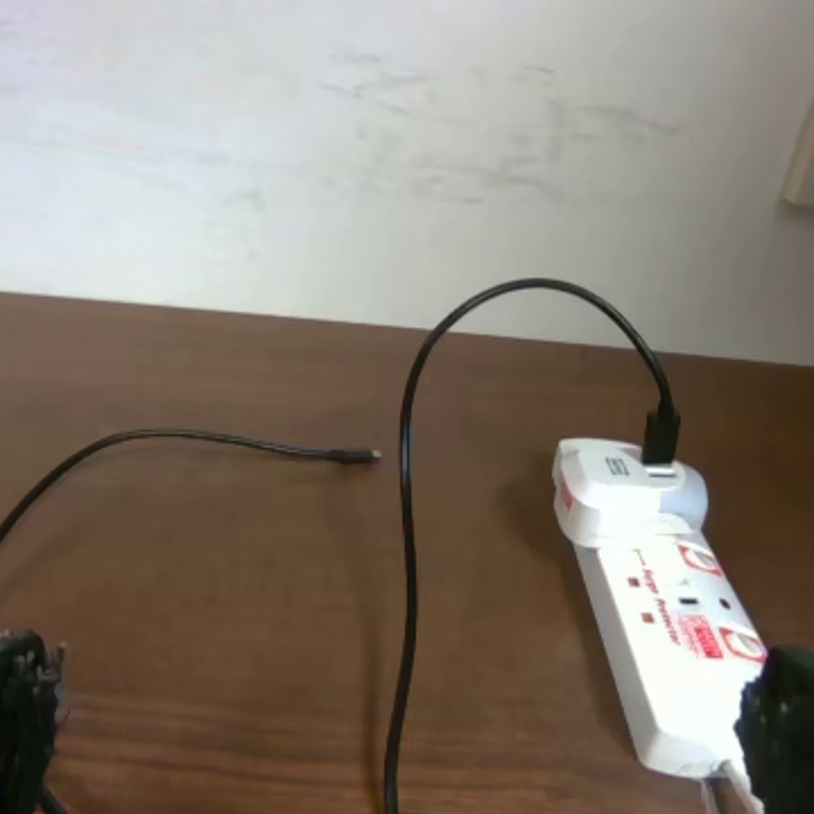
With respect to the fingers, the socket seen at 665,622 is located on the right.
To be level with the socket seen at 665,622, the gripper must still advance 17.7 cm.
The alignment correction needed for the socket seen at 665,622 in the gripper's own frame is 10.9 cm right and 14.5 cm down.
